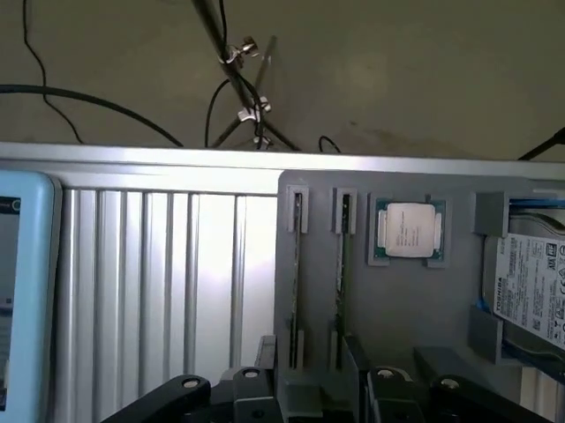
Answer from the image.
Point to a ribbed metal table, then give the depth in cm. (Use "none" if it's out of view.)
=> (x=160, y=273), 29.4 centimetres
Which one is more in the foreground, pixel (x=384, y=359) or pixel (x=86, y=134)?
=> pixel (x=384, y=359)
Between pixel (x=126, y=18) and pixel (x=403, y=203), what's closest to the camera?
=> pixel (x=403, y=203)
